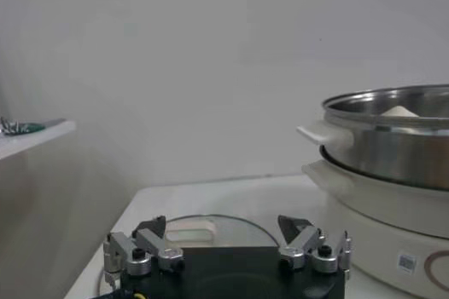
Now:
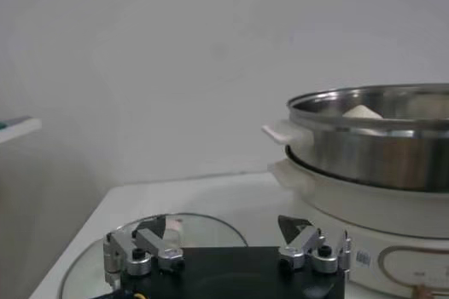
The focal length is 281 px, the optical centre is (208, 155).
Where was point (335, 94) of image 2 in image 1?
[372, 95]
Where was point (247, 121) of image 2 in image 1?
[275, 123]
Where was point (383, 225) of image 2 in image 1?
[429, 228]
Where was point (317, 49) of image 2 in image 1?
[349, 50]
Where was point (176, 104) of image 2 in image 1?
[204, 107]
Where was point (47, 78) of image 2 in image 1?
[81, 83]
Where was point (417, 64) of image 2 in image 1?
out of view
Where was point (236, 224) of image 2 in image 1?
[267, 226]
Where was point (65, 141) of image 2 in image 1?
[97, 143]
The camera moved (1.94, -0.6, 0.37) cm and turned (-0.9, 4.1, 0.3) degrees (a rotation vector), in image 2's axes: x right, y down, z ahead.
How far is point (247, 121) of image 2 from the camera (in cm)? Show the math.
Match in image 1: (275, 123)
Lens distortion: small
Corrected for the turn = (275, 123) rotated by (0.9, -4.1, -0.3) degrees = (254, 119)
Disparity in x = 254 - 247 = 7 px, too small to triangulate
Estimated depth ≈ 70.7 cm
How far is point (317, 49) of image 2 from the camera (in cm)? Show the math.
Match in image 1: (349, 50)
Lens distortion: small
Corrected for the turn = (349, 50) rotated by (0.9, -4.1, -0.3) degrees = (325, 48)
Disparity in x = 325 - 317 = 8 px, too small to triangulate
Estimated depth ≈ 65.5 cm
